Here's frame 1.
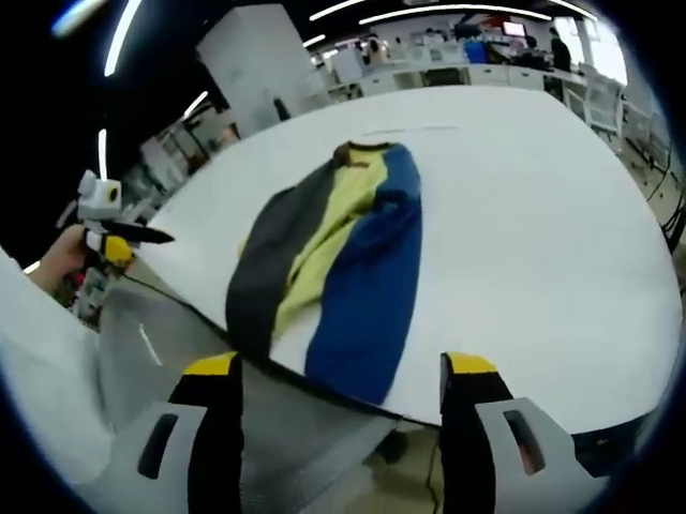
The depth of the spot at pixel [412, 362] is 18 cm.
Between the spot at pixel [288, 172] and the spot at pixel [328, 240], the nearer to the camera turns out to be the spot at pixel [328, 240].
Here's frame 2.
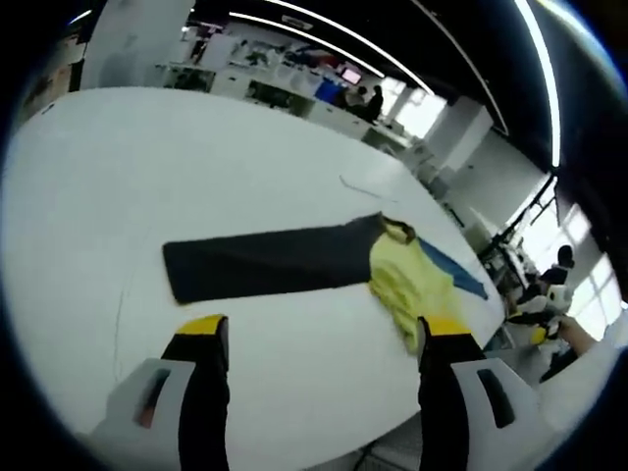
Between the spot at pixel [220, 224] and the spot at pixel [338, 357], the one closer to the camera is the spot at pixel [338, 357].
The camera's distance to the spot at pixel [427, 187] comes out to 343 cm.
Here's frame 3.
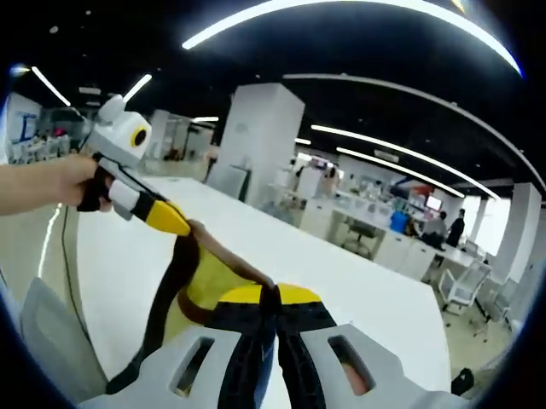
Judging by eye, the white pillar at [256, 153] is 297 cm from the camera.
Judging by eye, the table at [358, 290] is 63 cm from the camera.
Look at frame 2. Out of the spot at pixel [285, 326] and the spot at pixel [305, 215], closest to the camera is the spot at pixel [285, 326].
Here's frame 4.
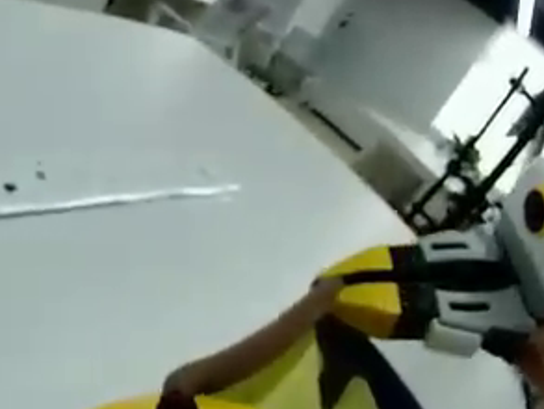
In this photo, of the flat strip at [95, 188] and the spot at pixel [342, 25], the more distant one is the spot at pixel [342, 25].
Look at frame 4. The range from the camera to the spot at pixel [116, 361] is 20 cm.
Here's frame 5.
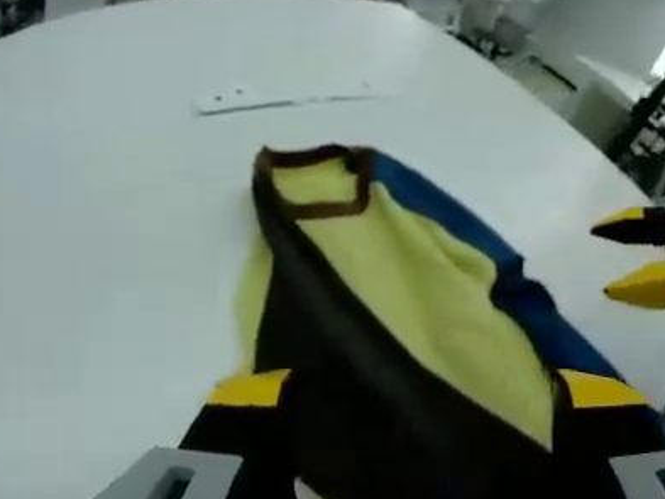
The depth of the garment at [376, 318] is 26 cm.
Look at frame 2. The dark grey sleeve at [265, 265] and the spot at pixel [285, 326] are 9 cm apart.
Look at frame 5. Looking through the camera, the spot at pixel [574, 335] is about 27 cm away.
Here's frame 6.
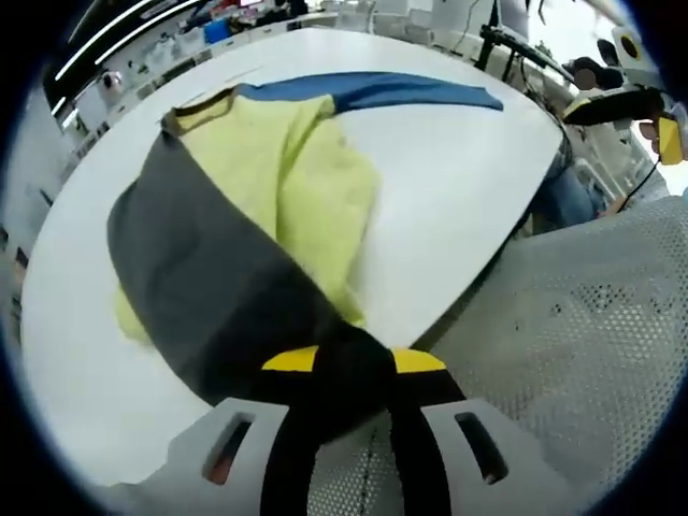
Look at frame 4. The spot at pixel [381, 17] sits 442 cm from the camera.
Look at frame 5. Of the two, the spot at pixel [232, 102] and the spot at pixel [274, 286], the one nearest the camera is the spot at pixel [274, 286].
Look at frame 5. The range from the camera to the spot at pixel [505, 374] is 23 cm.
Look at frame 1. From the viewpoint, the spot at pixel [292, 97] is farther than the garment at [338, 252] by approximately 217 cm.
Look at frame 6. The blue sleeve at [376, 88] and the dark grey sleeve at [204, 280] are 30 cm apart.
